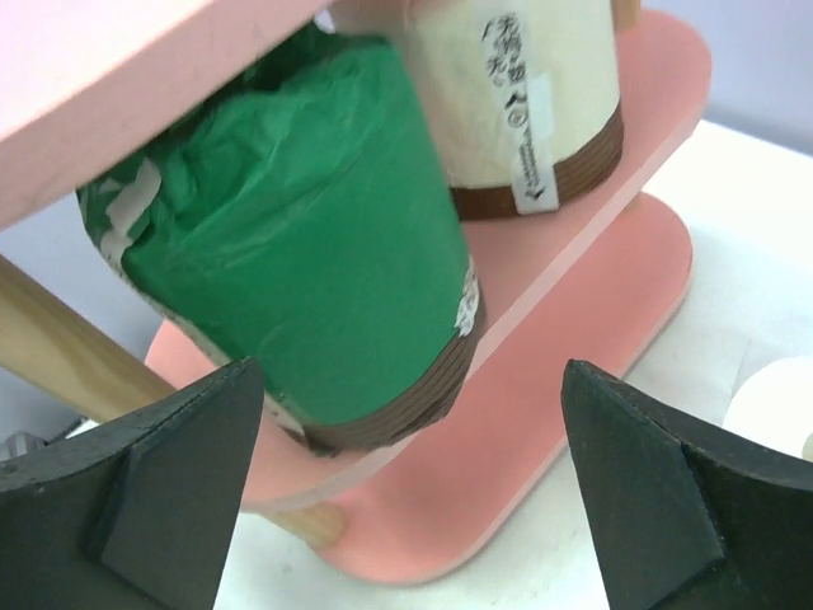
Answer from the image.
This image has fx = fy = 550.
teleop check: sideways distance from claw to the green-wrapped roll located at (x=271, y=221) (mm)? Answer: 38 mm left
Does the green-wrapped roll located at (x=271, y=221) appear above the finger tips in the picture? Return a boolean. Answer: true
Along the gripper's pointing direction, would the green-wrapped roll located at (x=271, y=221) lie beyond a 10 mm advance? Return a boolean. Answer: true
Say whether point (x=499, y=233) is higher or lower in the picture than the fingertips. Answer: higher
